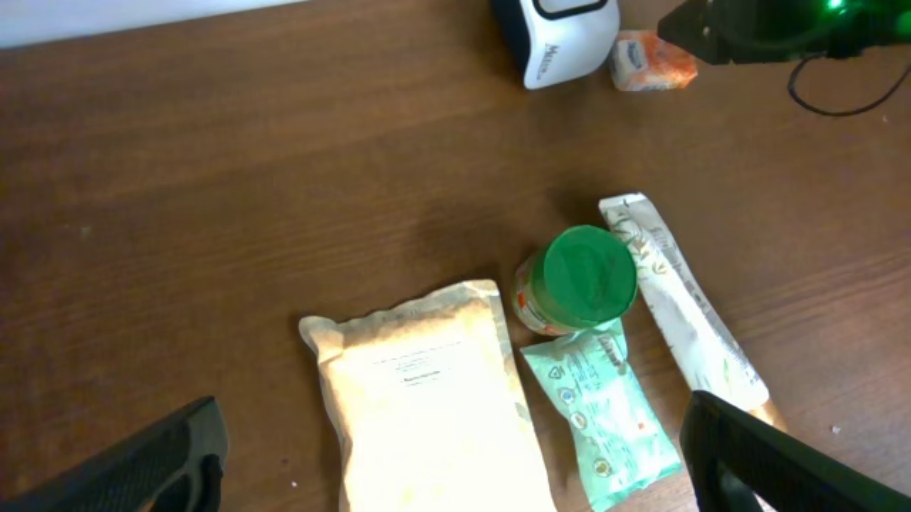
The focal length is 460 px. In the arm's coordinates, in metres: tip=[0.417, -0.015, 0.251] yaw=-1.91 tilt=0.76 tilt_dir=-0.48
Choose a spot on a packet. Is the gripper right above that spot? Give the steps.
Packet: pixel (422, 388)
Going straight down, the gripper lands at: (408, 403)
Offset right in the picture ≈ 0.009 m
Offset up in the picture ≈ 0.010 m
Picture right, in the arm's axes = (cos(yaw), sin(yaw)) = (cos(-1.91), sin(-1.91)) = (-0.333, -0.943)
Picture up, in the arm's axes = (-sin(yaw), cos(yaw)) = (0.943, -0.333)
Move = offset right × picture right + offset up × picture up = 0.009 × (-0.333, -0.943) + 0.010 × (0.943, -0.333) = (0.006, -0.012) m
Target = tip + move = (0.417, -0.015) + (0.006, -0.012) = (0.423, -0.027) m
Distance to move = √(0.006² + (-0.012)²) = 0.013 m
Lined up (within 0.02 m)? 0.013 < 0.02, so yes
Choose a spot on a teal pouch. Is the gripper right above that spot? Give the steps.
Teal pouch: pixel (628, 457)
Going straight down, the gripper lands at: (408, 403)
Offset right in the picture ≈ 0.154 m
Offset up in the picture ≈ -0.036 m
Picture right, in the arm's axes = (cos(yaw), sin(yaw)) = (cos(-1.91), sin(-1.91)) = (-0.333, -0.943)
Picture up, in the arm's axes = (-sin(yaw), cos(yaw)) = (0.943, -0.333)
Move = offset right × picture right + offset up × picture up = 0.154 × (-0.333, -0.943) + (-0.036) × (0.943, -0.333) = (-0.085, -0.133) m
Target = tip + move = (0.417, -0.015) + (-0.085, -0.133) = (0.332, -0.148) m
Distance to move = √((-0.085)² + (-0.133)²) = 0.158 m
Lined up (within 0.02 m)? 0.158 ≥ 0.02, so no
